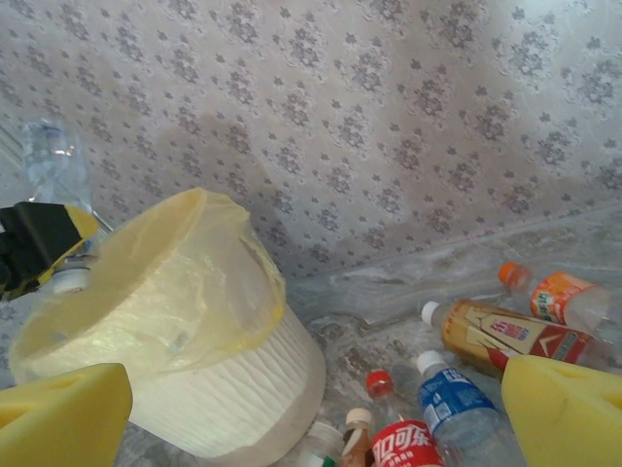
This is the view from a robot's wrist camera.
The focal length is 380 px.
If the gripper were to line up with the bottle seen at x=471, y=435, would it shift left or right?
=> Right.
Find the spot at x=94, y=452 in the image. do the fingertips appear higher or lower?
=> Higher.
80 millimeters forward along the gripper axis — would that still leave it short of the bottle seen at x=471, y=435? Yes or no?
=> Yes.
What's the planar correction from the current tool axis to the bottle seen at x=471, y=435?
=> 142 millimeters to the right / 233 millimeters down.
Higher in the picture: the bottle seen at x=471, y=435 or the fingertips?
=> The fingertips.
